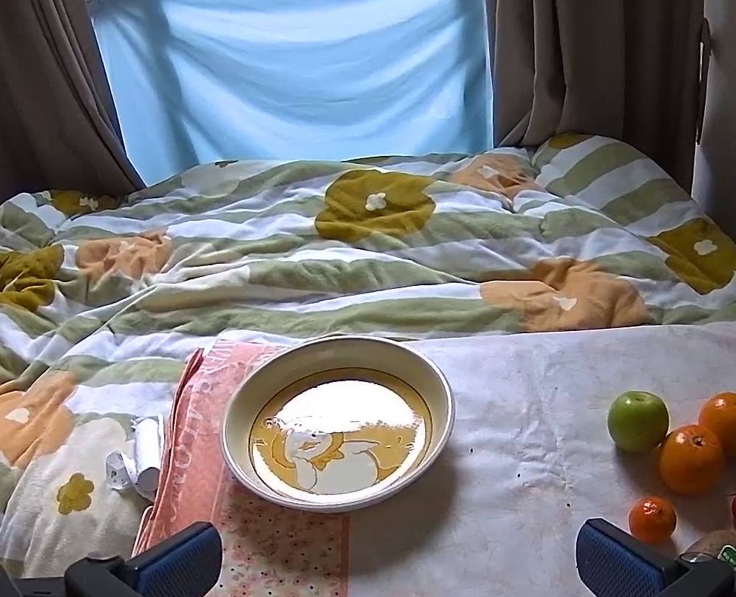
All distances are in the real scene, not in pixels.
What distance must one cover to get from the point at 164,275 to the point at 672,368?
947mm

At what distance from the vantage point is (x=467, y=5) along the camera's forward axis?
143.8 centimetres

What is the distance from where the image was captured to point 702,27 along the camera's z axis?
1197 millimetres

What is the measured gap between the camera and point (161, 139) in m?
1.663

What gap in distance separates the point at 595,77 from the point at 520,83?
0.198 metres

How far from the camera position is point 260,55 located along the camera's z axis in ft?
5.027

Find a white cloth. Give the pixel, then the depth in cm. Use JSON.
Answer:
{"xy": [525, 554], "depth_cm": 35.4}

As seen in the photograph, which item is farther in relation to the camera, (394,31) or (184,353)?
(394,31)

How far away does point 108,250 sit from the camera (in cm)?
115.3

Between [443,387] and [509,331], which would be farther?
[509,331]

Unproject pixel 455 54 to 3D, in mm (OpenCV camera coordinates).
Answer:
(245, -742, 1527)

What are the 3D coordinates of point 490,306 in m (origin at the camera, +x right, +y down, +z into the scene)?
(0.195, 0.010, 0.876)

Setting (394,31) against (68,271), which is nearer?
(68,271)

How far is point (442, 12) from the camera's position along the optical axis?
145.8cm

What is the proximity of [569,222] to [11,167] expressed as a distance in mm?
1593

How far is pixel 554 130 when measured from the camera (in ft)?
4.466

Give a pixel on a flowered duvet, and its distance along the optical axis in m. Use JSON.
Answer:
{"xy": [333, 258], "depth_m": 1.046}

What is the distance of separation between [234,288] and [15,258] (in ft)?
1.979

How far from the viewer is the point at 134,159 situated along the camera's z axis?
1.661 meters
